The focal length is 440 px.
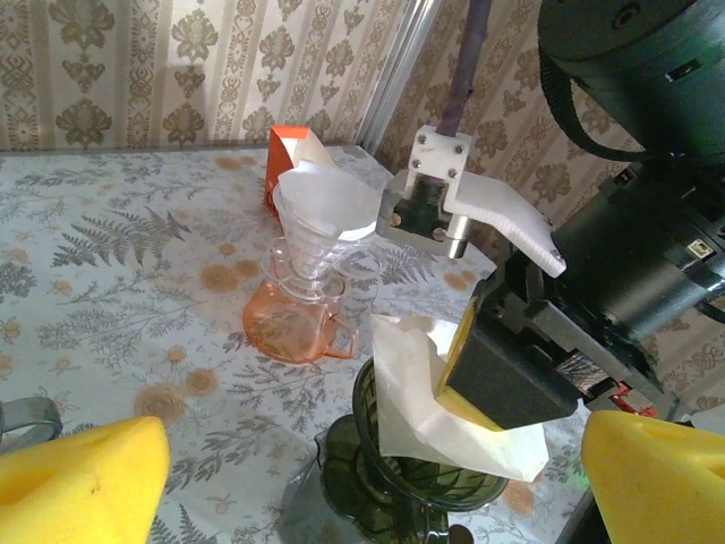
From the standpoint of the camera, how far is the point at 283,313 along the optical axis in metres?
0.476

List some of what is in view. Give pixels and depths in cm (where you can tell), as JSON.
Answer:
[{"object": "pink glass dripper", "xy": [297, 319]}, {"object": "filter", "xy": [425, 391], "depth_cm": 22.4}]

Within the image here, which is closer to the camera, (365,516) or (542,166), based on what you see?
(365,516)

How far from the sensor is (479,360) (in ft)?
0.615

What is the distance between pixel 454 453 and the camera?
0.210 meters

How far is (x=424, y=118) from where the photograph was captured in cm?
91.1

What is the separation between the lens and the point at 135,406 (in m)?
0.372

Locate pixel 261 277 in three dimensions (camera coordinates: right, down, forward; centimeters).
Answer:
(-13.0, 0.5, 54.6)

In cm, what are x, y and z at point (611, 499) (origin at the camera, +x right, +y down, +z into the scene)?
(4.7, 4.3, 8.3)

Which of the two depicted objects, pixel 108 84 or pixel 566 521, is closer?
pixel 566 521

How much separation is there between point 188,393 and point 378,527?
21.7 cm

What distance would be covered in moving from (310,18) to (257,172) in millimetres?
271

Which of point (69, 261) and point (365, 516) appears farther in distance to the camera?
point (69, 261)

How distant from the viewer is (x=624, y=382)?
0.516 ft

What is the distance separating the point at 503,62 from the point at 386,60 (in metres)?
0.246

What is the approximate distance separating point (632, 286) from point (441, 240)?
73 millimetres

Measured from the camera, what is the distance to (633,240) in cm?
15.9

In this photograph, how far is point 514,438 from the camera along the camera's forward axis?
0.713 feet
